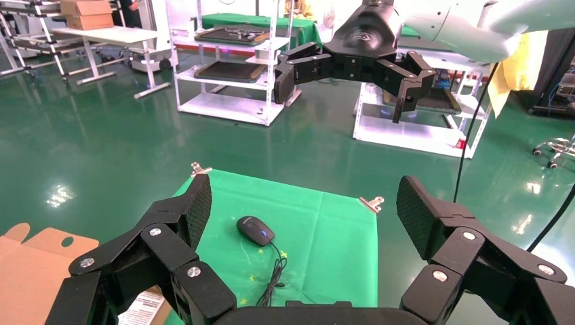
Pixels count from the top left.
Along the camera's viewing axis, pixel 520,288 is 92 millimetres out.
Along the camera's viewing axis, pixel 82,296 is 77 millimetres out.
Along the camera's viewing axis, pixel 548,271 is 90 millimetres out.
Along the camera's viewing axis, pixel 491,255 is 102 millimetres out.
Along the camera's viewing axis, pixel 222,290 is 79 millimetres out.
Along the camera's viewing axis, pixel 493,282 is 98 millimetres out.
